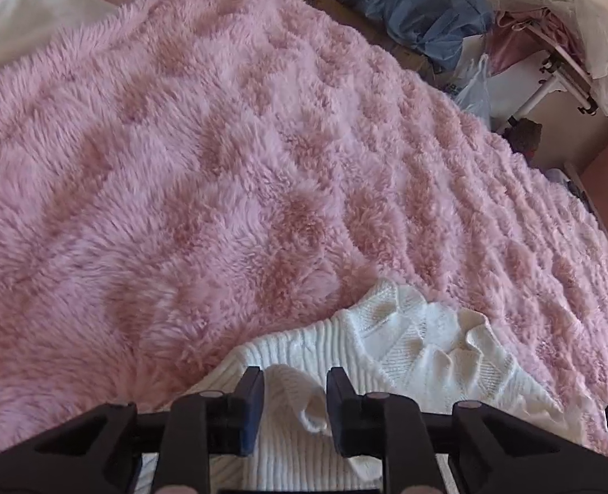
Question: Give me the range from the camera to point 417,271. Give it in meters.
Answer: 0.34 m

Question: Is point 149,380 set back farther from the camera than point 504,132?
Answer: no

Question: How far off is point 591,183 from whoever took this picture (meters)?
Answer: 1.34 m

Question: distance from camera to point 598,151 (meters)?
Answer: 1.40 m

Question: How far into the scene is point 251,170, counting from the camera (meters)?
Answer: 0.29 m

